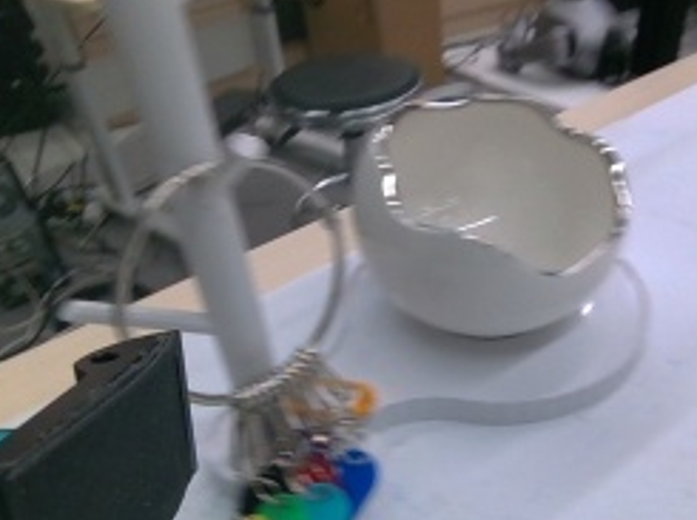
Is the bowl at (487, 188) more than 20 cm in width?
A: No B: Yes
A
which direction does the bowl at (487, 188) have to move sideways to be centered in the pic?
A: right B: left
B
